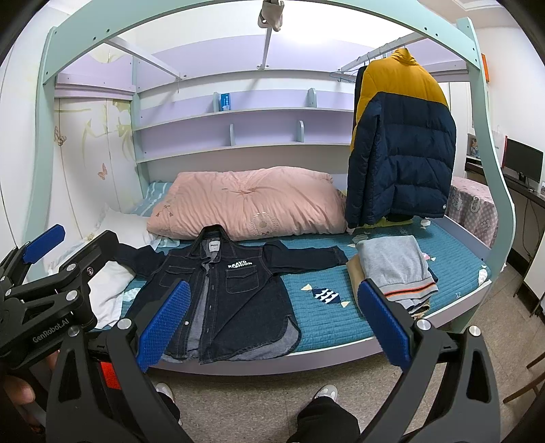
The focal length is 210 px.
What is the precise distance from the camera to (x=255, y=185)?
1049mm

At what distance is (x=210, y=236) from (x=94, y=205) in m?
0.72

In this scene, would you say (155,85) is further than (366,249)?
Yes

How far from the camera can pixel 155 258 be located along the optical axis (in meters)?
0.81

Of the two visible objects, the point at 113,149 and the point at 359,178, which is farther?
the point at 113,149

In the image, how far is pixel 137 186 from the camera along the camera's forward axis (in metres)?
1.31

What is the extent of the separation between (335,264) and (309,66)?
1320 millimetres

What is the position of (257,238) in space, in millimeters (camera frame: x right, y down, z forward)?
(-73, 72, 961)

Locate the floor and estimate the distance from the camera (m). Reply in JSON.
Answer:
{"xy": [255, 402], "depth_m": 0.627}

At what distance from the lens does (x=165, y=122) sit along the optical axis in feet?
3.84

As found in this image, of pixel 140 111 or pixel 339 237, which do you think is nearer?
pixel 339 237

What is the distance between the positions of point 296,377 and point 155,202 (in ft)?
4.23

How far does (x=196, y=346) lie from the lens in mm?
479

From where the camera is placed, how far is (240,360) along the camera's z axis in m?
0.47

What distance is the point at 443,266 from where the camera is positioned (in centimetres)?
67.4

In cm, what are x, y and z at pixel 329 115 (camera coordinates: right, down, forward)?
(39.5, -75.3, 129.8)

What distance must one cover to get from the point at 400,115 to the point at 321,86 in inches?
32.97

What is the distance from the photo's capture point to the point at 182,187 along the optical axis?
1.09 m
